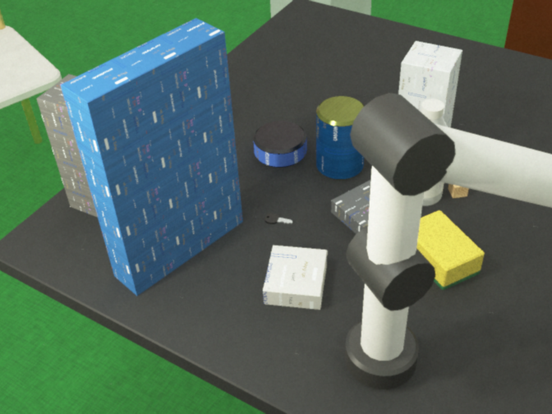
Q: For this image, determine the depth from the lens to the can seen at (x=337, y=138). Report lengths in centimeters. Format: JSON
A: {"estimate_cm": 106.4}
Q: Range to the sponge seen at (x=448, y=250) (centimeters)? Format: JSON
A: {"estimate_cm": 94.9}
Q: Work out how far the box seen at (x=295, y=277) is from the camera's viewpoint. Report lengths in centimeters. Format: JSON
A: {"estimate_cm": 94.2}
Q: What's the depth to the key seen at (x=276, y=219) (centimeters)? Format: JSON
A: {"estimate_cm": 105.8}
